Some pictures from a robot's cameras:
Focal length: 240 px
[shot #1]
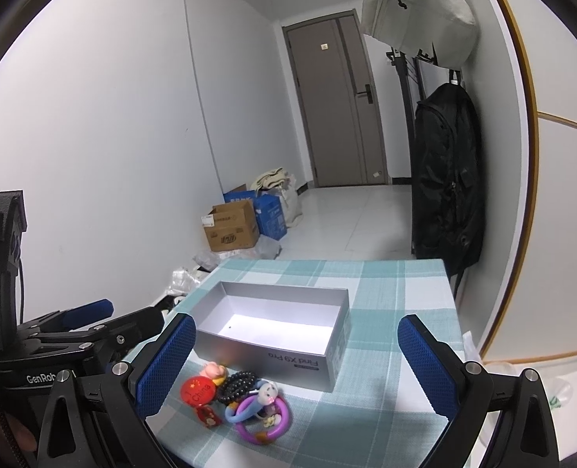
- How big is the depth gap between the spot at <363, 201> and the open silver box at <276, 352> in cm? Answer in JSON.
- {"estimate_cm": 181.7}
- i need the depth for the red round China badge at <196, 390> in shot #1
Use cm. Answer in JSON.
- {"estimate_cm": 20.8}
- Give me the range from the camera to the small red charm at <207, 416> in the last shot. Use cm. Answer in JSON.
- {"estimate_cm": 17.6}
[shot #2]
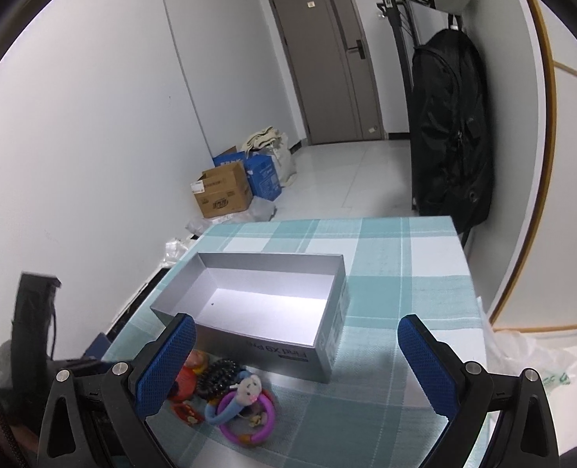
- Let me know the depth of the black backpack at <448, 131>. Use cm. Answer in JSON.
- {"estimate_cm": 33.0}
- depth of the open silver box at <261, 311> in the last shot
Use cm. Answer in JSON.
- {"estimate_cm": 25.9}
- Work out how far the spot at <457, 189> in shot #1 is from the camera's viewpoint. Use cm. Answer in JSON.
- {"estimate_cm": 38.9}
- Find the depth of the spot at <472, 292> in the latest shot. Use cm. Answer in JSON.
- {"estimate_cm": 19.2}
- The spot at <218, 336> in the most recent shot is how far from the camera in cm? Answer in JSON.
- {"estimate_cm": 18.0}
